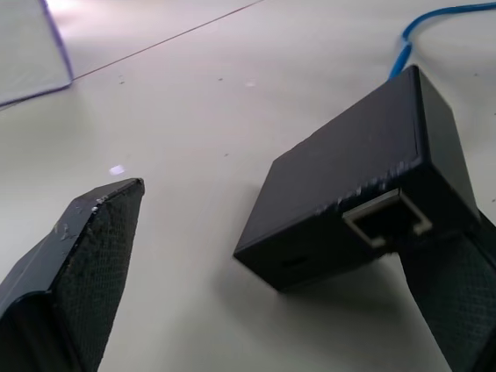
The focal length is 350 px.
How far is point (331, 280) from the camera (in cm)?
9.7
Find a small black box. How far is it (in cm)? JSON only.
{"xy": [376, 183], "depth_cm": 6.6}
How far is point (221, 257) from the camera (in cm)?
10.5
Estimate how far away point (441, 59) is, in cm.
19.6
